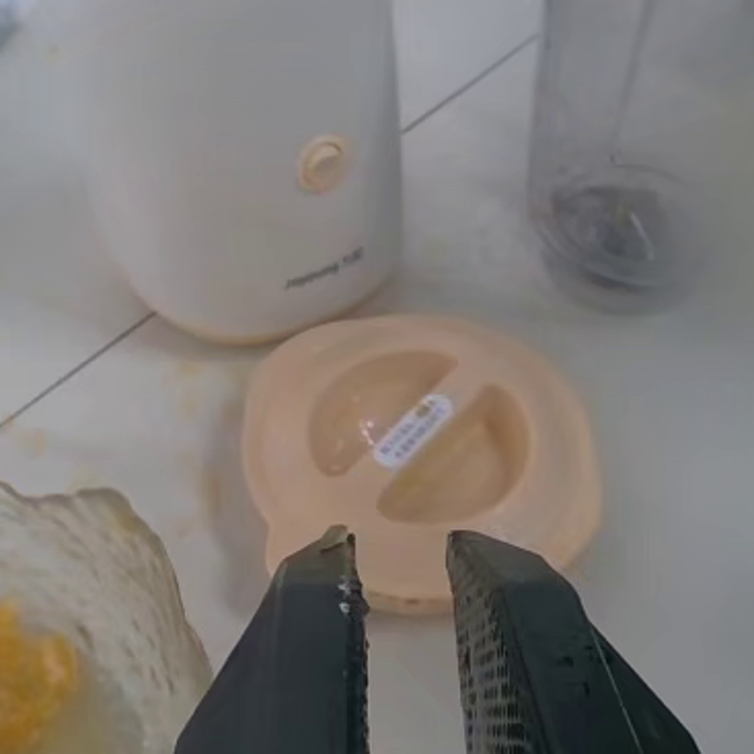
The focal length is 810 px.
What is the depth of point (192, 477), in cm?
30.2
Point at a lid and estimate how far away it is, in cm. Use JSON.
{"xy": [405, 430], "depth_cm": 28.7}
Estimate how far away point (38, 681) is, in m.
0.246
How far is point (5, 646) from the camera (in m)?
0.249
